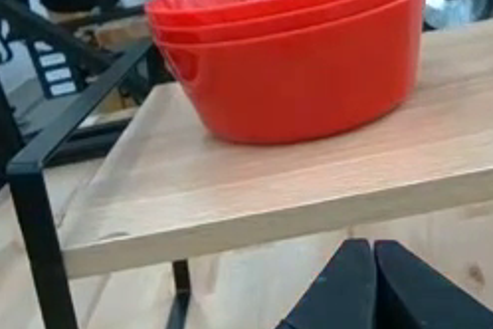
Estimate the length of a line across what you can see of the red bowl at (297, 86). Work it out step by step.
Physical size ≈ 9.4 cm
Opposite edges: (193, 101), (417, 51)
Size in pixels = sqrt((417 - 193)^2 + (101 - 51)^2) = 230 px
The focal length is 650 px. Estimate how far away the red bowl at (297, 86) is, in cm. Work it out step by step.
Distance = focal length * physical size / size in pixels = 650 * 9.4 / 230 = 26.6 cm
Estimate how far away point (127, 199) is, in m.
0.239
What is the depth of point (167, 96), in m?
0.367
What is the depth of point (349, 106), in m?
0.252
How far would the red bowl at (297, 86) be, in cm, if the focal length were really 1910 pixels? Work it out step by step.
Distance = focal length * physical size / size in pixels = 1910 * 9.4 / 230 = 78.1 cm
